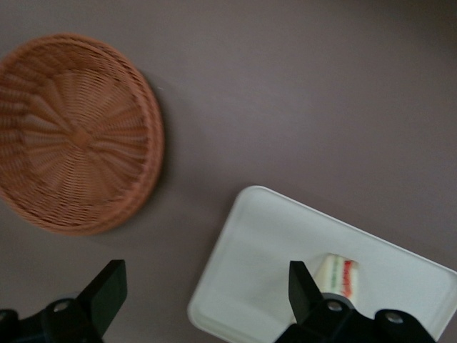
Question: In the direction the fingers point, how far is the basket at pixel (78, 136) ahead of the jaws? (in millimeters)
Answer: Estimated 299 mm.

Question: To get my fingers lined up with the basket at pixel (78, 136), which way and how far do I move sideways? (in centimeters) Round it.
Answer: I'd say 23 cm to the left.

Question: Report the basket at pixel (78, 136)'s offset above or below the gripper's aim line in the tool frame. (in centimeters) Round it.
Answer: The up/down move of the end effector in its own frame that lines it up with the basket at pixel (78, 136) is 7 cm up.

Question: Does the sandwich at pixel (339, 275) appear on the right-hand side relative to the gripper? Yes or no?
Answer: yes

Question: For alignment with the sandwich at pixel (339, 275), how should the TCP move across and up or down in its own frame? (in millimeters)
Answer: Move 185 mm to the right and 149 mm down.

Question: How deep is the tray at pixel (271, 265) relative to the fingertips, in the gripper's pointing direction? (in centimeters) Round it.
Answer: 27 cm along the approach axis.

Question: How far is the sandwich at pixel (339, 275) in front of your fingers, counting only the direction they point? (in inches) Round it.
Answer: Looks like 10 in.

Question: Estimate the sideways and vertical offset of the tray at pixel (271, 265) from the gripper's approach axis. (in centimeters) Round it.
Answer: The sideways and vertical offset from the gripper's axis to the tray at pixel (271, 265) is 8 cm to the right and 14 cm down.

